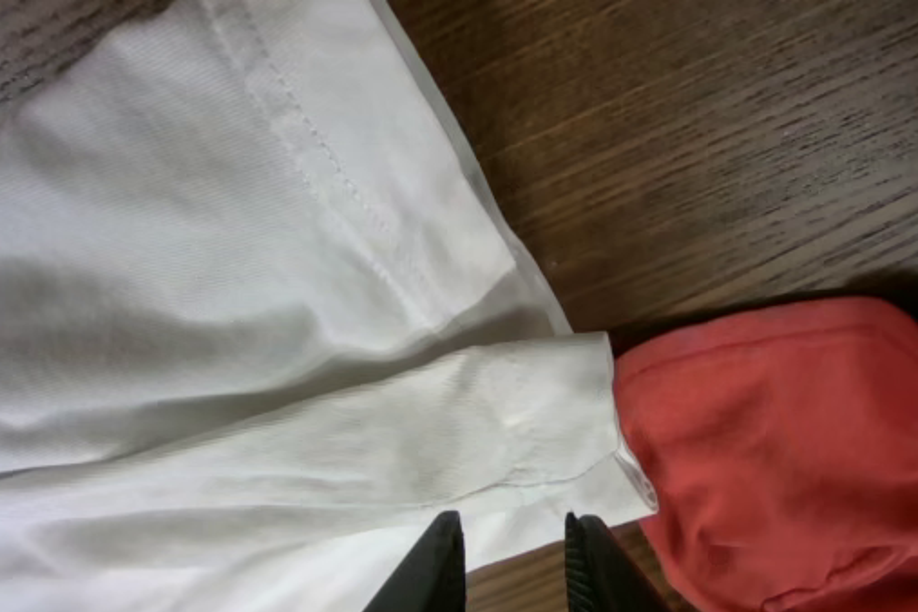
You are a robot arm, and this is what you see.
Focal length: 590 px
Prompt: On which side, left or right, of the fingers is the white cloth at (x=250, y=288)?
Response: left

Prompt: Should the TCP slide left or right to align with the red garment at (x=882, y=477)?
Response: right

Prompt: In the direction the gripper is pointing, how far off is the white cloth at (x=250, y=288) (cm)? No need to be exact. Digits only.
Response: 4

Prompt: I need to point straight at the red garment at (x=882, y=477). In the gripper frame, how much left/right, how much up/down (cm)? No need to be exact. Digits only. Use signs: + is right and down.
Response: [11, 5]

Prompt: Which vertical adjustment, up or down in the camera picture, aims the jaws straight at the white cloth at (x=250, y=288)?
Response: up

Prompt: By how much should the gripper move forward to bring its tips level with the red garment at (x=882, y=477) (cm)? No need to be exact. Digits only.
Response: 8

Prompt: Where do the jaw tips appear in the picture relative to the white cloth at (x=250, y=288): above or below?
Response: below

